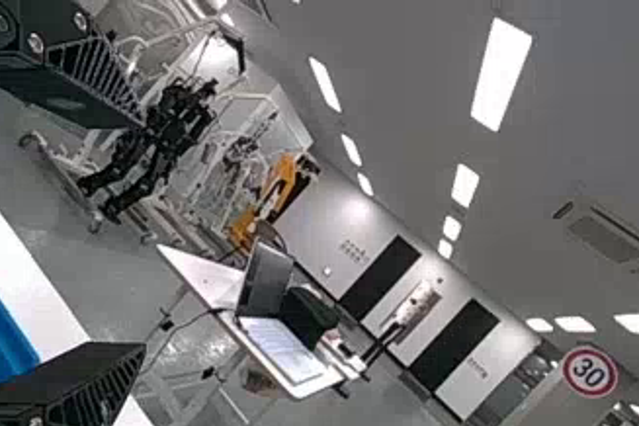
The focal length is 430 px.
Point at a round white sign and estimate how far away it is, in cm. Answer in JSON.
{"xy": [589, 368], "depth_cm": 402.7}
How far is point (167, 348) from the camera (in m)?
2.409
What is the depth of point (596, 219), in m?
3.519
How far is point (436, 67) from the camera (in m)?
3.579
